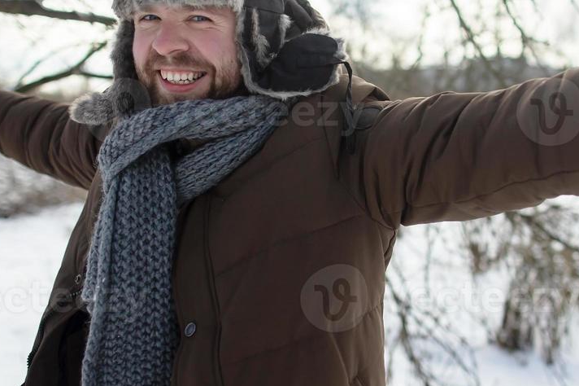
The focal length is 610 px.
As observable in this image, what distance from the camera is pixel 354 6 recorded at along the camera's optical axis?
14.9ft

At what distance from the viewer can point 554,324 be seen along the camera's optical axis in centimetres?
476

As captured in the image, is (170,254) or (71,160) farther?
(71,160)

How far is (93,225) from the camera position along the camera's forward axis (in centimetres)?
179

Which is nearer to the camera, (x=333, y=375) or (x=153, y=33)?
(x=333, y=375)

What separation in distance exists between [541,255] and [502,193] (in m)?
3.07

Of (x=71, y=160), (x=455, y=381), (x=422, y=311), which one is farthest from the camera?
(x=455, y=381)

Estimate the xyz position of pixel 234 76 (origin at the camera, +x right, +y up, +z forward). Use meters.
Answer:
(-0.13, 0.29, 1.54)

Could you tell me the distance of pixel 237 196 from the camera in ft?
4.51

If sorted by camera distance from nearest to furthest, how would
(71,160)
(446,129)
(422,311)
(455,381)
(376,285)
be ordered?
(446,129) → (376,285) → (71,160) → (422,311) → (455,381)

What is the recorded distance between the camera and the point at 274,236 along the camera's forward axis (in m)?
1.30

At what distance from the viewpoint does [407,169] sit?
1.20 metres

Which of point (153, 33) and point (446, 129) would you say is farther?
point (153, 33)

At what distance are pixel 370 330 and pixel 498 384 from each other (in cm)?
356

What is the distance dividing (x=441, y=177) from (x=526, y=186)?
0.53 ft

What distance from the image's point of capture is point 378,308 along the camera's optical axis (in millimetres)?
1457

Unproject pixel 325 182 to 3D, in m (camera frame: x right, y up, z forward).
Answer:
(0.08, 0.02, 1.31)

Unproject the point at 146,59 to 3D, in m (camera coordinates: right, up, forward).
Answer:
(-0.36, 0.35, 1.62)

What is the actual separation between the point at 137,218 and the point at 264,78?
0.43 meters

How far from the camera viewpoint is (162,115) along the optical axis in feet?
4.88

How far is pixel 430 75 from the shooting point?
4.95 meters

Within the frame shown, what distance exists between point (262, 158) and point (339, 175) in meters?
0.19

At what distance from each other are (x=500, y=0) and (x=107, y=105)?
4.59ft
